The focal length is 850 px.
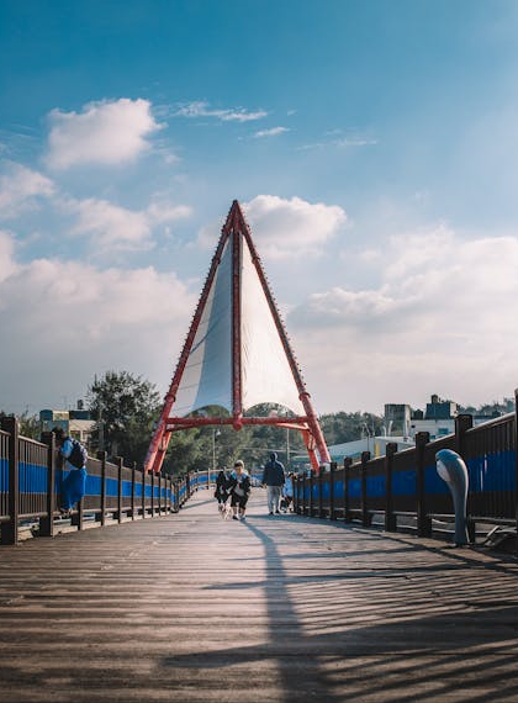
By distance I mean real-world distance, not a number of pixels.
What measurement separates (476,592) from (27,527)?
8694 millimetres

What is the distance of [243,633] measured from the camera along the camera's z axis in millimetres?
3478

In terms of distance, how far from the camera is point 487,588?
5.16m

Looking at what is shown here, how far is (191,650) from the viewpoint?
122 inches

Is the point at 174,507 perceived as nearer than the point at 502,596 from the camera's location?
No

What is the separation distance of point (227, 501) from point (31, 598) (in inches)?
814

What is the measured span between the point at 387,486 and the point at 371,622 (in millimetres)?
9999

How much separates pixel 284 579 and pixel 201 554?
2.52 m

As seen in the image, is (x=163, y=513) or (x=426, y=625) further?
(x=163, y=513)

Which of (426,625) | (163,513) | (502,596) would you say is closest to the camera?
(426,625)

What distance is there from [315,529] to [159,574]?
909 centimetres

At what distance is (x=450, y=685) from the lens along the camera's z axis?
8.35 ft

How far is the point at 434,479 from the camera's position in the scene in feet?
34.9

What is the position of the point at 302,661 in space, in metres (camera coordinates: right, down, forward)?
(0.15, 1.07, 2.91)

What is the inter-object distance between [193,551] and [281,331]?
203 feet

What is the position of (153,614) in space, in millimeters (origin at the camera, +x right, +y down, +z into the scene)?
(-500, 1249, 4005)

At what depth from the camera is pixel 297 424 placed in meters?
65.9

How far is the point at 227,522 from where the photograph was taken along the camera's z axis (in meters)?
19.3

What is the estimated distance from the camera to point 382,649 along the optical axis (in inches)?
124

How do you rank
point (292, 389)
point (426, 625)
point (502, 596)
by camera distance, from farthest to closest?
point (292, 389), point (502, 596), point (426, 625)

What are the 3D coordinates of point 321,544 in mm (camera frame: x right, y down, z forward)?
(726, 2251, 9909)

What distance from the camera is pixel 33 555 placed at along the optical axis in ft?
26.6

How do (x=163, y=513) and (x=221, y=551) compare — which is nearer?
(x=221, y=551)
